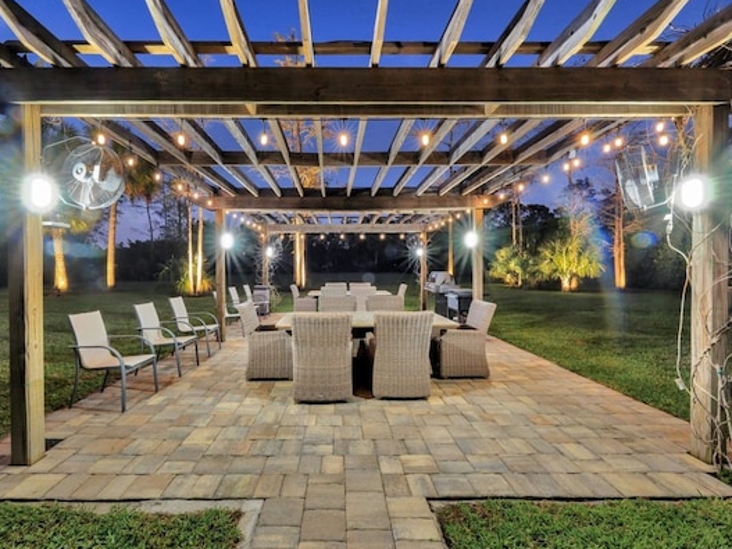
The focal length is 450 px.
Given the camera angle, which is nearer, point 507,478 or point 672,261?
point 507,478

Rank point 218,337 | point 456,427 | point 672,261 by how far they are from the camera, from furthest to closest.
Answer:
point 672,261 → point 218,337 → point 456,427

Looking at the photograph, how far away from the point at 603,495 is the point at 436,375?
284 centimetres

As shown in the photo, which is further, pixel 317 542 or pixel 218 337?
pixel 218 337

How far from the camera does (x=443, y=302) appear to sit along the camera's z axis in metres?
10.9

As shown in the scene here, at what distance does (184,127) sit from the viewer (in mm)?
4040

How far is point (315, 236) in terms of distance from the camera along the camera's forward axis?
25937 millimetres

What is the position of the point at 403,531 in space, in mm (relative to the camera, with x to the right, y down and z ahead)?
(183, 1280, 2228)

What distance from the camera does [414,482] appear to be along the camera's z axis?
273 centimetres

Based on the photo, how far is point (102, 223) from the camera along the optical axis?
24722 mm

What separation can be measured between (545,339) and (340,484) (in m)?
6.67

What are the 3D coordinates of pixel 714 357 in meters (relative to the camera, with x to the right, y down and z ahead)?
(2.29, 0.55, 3.08)

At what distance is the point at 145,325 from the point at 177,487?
3.23 metres

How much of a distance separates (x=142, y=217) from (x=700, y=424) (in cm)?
3321

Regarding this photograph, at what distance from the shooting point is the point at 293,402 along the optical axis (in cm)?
431

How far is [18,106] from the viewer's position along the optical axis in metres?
2.90

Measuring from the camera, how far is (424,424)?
12.3 feet

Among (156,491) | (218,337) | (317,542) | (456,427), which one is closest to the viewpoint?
(317,542)

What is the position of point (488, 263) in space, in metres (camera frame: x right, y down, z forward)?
(7.04, -0.63, 26.46)

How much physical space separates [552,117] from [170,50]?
279 cm

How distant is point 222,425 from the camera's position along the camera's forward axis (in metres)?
3.64

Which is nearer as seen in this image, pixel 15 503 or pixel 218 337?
pixel 15 503

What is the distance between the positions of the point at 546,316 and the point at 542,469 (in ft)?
32.7
